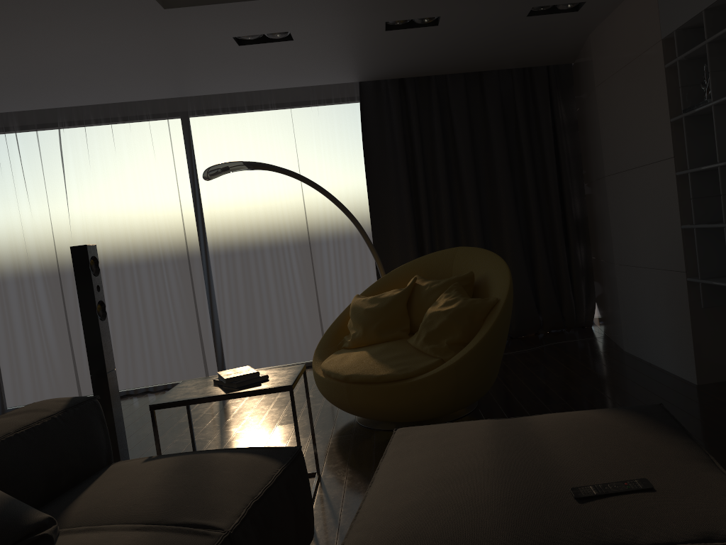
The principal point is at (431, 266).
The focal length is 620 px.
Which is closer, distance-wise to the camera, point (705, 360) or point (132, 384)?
point (705, 360)

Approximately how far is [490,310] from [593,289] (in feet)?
8.90

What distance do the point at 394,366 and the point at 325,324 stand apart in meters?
2.51

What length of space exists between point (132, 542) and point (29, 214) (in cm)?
488

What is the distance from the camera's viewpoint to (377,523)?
1.63 metres

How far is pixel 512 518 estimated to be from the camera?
5.05ft

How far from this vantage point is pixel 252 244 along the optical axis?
19.1 ft

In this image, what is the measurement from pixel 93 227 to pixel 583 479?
5284 millimetres

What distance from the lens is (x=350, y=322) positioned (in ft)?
14.3

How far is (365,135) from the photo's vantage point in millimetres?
5579

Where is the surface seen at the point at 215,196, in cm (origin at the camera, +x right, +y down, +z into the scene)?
(-198, -64, 572)

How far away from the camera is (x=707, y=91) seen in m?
3.39

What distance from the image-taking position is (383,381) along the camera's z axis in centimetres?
350

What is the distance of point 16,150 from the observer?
214 inches

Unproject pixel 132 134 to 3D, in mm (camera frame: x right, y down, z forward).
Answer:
(-2662, -1174, 5562)

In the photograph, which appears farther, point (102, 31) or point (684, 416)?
point (102, 31)

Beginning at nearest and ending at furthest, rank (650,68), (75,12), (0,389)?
(75,12) → (650,68) → (0,389)

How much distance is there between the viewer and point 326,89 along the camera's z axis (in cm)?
587

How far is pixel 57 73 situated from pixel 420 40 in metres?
2.47

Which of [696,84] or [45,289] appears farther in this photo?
[45,289]

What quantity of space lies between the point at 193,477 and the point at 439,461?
2.66ft

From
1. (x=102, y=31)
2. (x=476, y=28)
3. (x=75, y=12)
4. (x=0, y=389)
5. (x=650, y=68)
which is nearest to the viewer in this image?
(x=75, y=12)

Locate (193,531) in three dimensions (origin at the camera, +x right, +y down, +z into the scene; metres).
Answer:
(-0.65, 0.72, 1.70)
